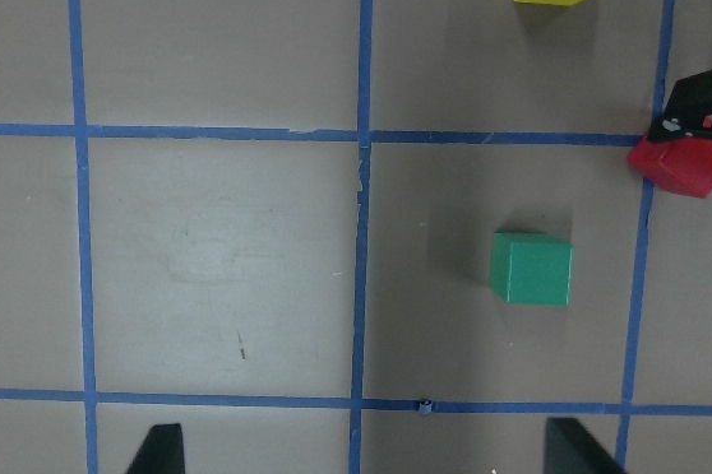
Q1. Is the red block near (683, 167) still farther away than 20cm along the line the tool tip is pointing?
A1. yes

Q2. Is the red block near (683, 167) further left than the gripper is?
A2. no

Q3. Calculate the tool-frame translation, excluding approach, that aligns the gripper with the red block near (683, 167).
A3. 26.8cm to the right and 6.8cm up

